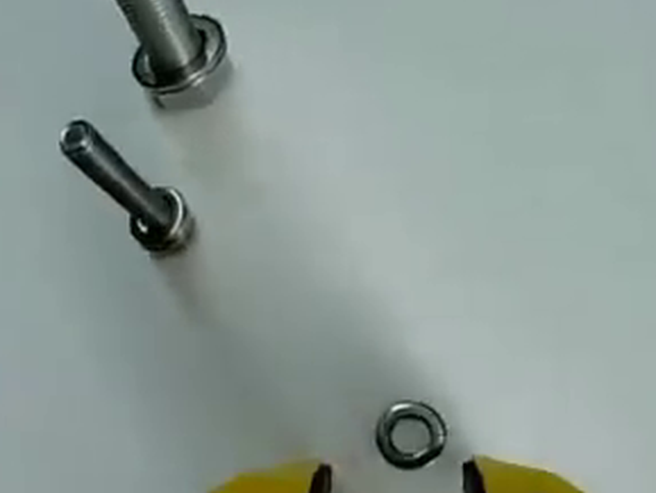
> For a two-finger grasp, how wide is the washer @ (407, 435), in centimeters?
2.1 cm
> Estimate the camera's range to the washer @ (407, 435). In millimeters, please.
129 mm
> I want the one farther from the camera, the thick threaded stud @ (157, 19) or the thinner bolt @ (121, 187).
the thick threaded stud
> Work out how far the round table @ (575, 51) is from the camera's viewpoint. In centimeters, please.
17.1 cm
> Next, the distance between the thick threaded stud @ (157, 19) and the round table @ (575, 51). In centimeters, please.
15.8 cm
